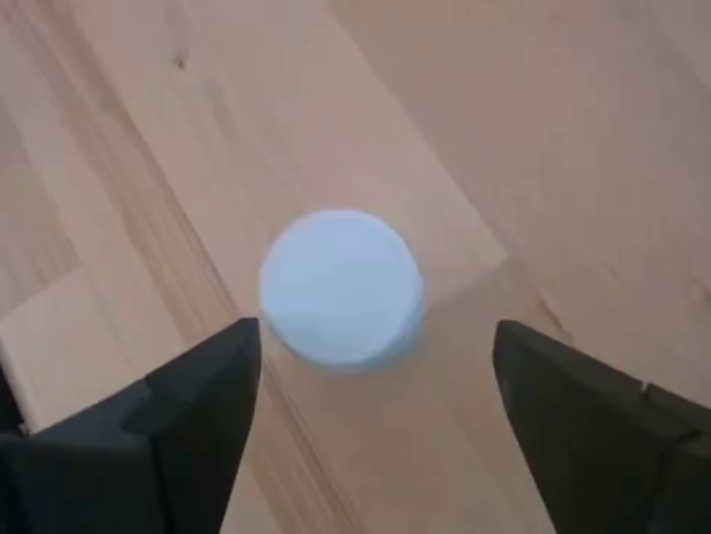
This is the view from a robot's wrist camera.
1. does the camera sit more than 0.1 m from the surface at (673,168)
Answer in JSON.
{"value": true}
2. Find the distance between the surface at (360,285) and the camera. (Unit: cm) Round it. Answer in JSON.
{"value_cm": 11}
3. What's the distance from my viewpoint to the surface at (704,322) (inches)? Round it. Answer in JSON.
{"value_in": 7}
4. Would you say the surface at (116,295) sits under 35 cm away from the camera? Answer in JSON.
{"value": true}
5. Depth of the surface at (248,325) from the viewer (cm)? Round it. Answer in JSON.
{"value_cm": 10}
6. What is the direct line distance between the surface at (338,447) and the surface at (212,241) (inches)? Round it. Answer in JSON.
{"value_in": 4}
